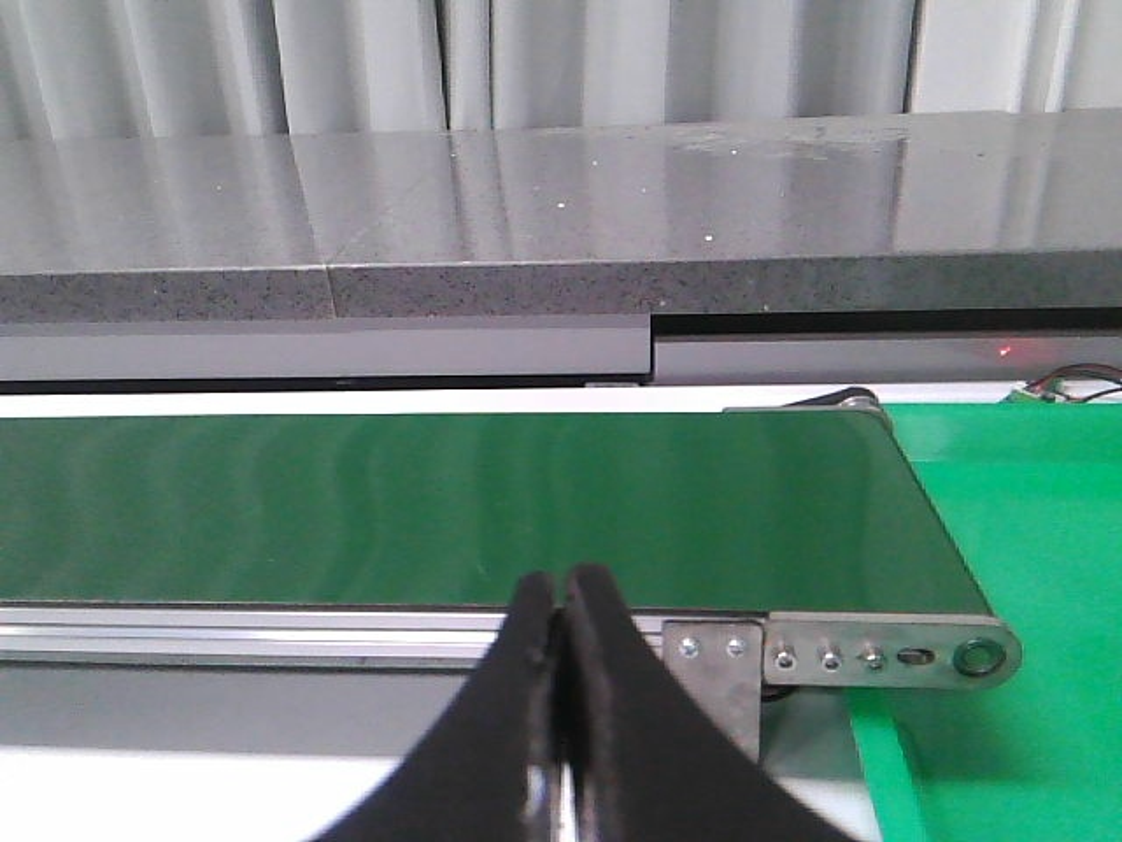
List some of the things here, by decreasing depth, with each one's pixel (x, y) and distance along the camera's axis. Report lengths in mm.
green mat: [1031, 495]; 464 mm
green conveyor belt: [798, 509]; 344 mm

